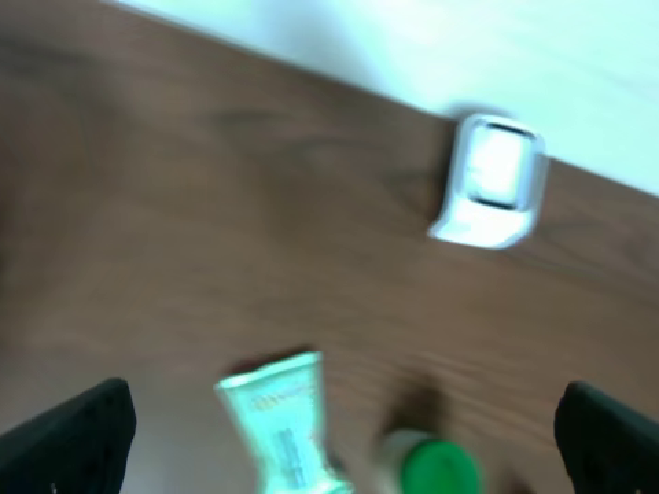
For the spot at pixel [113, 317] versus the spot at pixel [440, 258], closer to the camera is the spot at pixel [113, 317].
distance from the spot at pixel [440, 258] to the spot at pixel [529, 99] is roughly 8 inches
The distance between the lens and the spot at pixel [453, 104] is 20 inches.
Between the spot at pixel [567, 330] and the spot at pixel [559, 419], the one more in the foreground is the spot at pixel [559, 419].
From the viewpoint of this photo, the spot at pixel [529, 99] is 18 inches away.
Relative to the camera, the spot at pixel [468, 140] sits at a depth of 17 inches.
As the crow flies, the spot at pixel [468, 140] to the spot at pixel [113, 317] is 15 inches.
